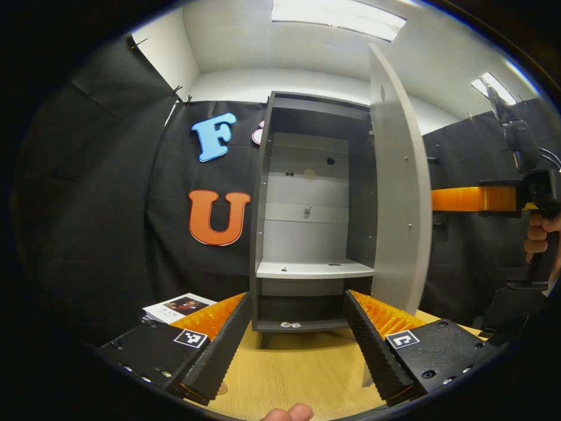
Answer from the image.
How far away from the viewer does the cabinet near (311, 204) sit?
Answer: 84.6 centimeters
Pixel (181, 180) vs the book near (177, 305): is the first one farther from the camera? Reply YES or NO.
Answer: YES
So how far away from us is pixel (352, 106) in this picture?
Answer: 54.0 centimeters
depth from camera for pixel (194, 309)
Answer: 54.9 centimeters
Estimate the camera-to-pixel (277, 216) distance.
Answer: 83.6 centimeters
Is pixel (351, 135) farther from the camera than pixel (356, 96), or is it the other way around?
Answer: pixel (356, 96)
